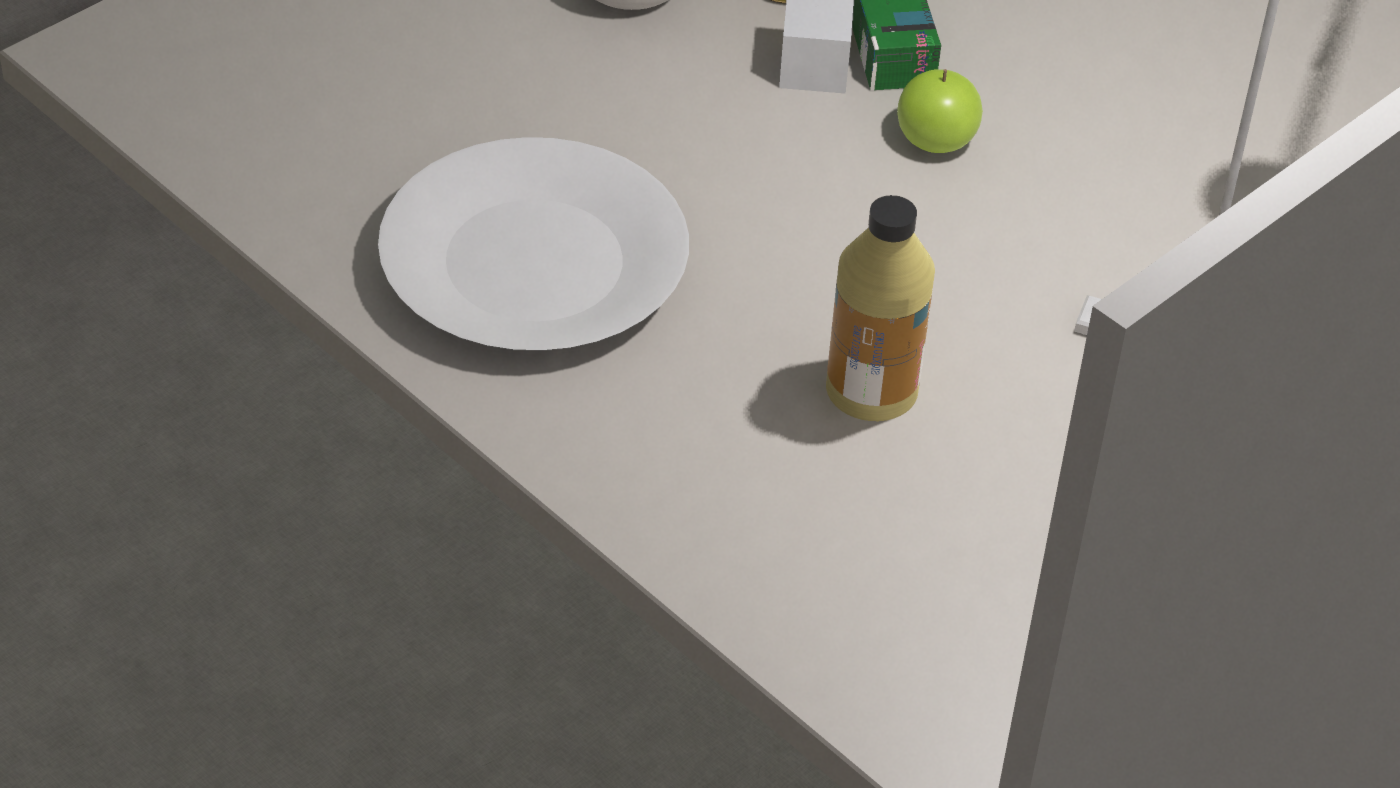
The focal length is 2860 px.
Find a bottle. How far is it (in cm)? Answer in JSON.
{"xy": [880, 315], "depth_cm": 183.3}
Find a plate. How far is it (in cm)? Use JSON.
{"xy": [533, 243], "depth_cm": 200.4}
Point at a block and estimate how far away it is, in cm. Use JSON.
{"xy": [816, 45], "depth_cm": 210.6}
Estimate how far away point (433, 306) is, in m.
1.939
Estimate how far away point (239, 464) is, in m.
3.010
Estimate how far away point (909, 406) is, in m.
1.910
